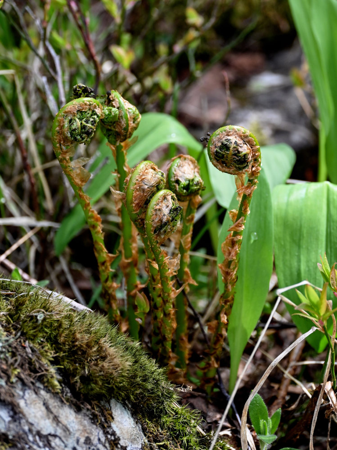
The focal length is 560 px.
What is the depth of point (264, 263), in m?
0.290
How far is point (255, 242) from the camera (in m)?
0.292
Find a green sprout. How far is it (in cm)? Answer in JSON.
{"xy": [118, 138], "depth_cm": 26.8}
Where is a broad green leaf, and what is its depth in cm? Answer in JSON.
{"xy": [250, 270], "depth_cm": 29.5}
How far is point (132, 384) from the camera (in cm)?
24.8
